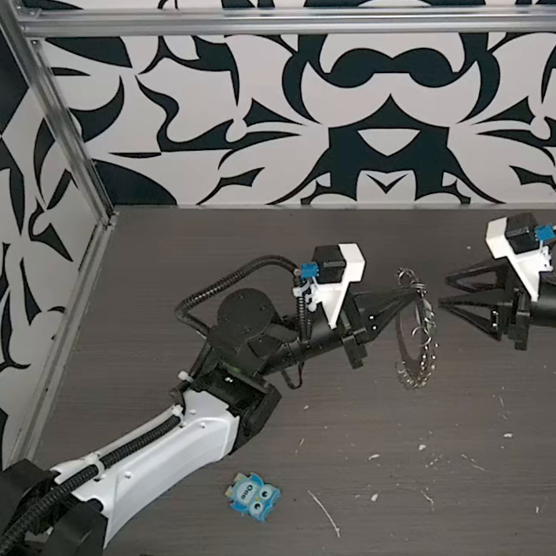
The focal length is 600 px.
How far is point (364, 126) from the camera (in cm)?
112.0
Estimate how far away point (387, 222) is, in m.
1.243
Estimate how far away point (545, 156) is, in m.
1.187
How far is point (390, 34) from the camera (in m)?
0.986
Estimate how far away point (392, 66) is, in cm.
103.2
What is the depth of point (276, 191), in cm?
124.1
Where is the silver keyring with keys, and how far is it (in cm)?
(447, 387), 97.3 cm
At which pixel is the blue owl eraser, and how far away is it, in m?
(250, 494), 0.850 m
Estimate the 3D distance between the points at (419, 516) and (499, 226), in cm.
47.2
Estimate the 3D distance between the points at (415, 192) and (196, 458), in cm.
80.9
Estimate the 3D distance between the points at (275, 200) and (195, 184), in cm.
16.5
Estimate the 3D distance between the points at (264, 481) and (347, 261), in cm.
42.9
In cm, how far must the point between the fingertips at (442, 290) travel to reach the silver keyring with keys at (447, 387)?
33.4
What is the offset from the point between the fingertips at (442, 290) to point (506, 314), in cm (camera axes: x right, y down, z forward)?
6.0, 2.3, -5.9
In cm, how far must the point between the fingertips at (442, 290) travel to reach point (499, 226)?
11.6
